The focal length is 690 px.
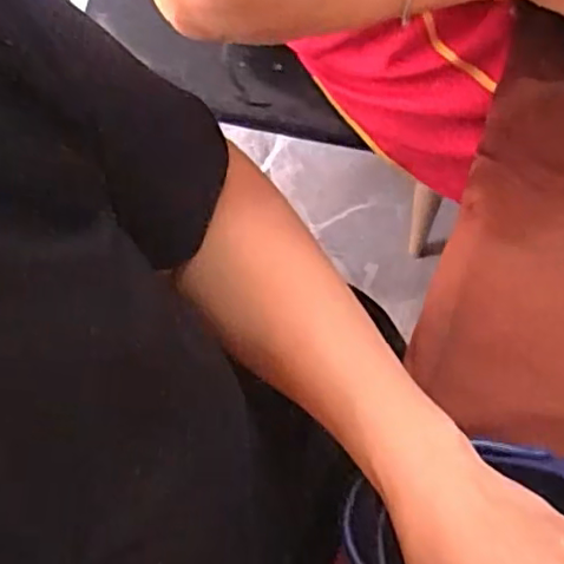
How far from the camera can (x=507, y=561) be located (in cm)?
30.6

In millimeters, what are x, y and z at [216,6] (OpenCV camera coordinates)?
(-34, -152, 401)

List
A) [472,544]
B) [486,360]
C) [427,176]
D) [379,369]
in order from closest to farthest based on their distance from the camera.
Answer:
1. [472,544]
2. [379,369]
3. [486,360]
4. [427,176]

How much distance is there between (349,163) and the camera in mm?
1129

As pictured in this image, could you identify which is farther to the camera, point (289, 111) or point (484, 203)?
point (289, 111)

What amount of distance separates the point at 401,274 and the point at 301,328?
0.750 m

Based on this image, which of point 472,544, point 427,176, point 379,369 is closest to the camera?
point 472,544

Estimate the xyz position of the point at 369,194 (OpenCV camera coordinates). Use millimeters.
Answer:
(148, -144, 1144)

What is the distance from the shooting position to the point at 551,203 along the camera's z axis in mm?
460

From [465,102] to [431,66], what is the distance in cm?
4.2

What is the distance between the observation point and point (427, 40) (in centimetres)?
58.0

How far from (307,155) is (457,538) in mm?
885

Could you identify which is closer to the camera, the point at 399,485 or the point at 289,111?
the point at 399,485

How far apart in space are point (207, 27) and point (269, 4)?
0.048 meters

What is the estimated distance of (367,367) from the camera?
368 mm

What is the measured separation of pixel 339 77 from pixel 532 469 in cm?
39.7

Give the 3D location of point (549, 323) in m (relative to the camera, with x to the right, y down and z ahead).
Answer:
(0.176, 0.028, 0.438)

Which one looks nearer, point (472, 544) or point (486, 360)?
point (472, 544)

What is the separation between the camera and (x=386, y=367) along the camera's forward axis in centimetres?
36.9

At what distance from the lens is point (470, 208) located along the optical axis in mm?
484

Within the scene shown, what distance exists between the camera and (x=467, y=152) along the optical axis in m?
0.637

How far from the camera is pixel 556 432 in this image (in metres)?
0.424

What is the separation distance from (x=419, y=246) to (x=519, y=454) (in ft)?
2.369
